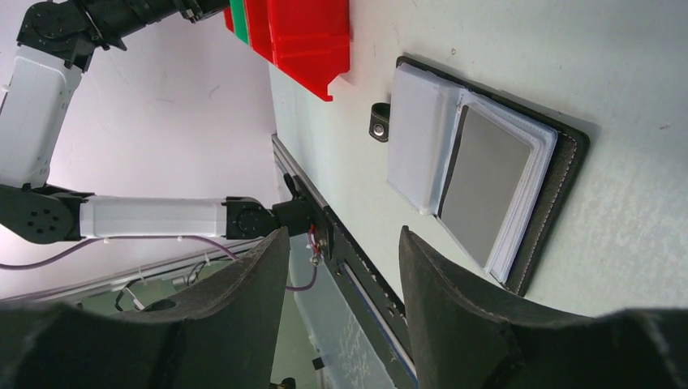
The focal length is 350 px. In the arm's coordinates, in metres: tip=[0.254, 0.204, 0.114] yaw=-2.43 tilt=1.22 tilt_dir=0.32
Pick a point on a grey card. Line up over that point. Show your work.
Grey card: at (487, 179)
Spot straight below the gripper: (511, 194)
Offset right in the picture: about -0.018 m
Offset up in the picture: about 0.000 m
Picture right, in the arm's axes = (cos(yaw), sin(yaw)) = (cos(-2.43), sin(-2.43)) = (-0.757, -0.653)
Picture up, in the arm's axes = (-sin(yaw), cos(yaw)) = (0.653, -0.757)
Move = offset right * picture right + offset up * picture up = -0.018 * (-0.757, -0.653) + 0.000 * (0.653, -0.757) = (0.014, 0.012) m
Target = tip + move = (0.254, 0.204) + (0.014, 0.012) = (0.268, 0.216) m
Length of the move = sqrt(0.014^2 + 0.012^2) = 0.018 m
Lined up before the move (within 0.02 m)? 0.018 < 0.02, so yes
